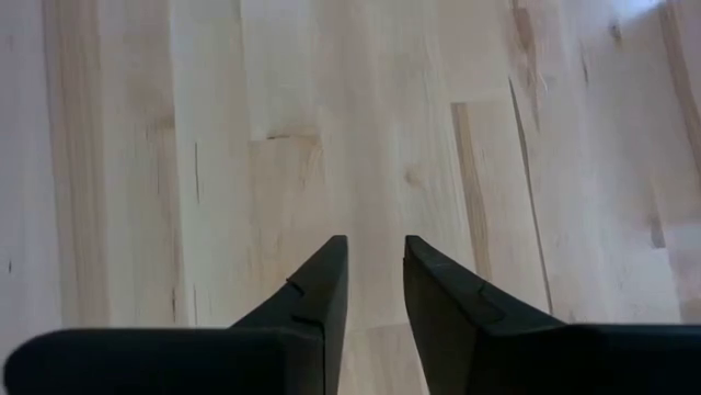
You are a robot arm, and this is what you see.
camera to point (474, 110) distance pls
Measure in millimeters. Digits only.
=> 236
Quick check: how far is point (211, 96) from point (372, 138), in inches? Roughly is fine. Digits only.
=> 4
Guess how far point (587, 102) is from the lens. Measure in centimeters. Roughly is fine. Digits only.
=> 24
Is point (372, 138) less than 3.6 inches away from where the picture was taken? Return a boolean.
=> false
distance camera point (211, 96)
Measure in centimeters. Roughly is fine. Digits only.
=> 23
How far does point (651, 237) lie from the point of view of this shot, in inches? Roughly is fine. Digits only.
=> 9
